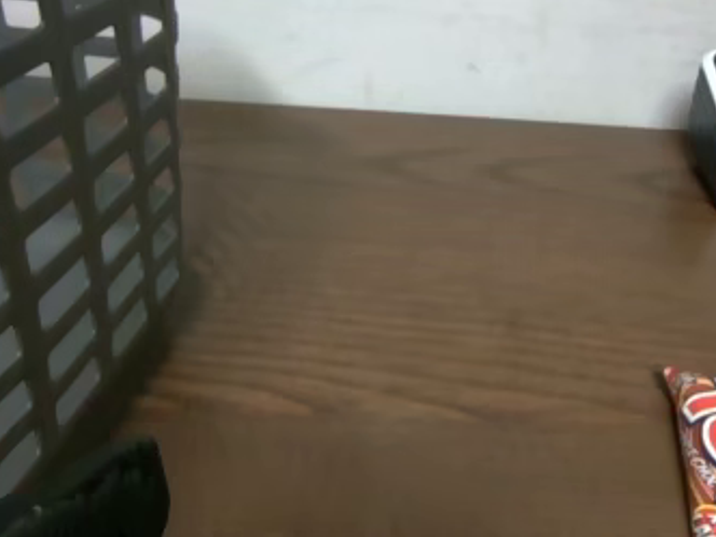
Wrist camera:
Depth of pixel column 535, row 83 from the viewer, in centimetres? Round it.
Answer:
58 cm
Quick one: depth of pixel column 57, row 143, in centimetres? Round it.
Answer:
25 cm
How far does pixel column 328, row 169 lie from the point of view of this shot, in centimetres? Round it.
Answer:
53 cm
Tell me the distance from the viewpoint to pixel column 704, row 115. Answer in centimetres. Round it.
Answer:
49 cm
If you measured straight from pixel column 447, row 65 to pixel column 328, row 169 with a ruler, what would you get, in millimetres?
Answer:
150 mm
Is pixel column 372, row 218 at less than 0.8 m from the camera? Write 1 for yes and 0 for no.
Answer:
1
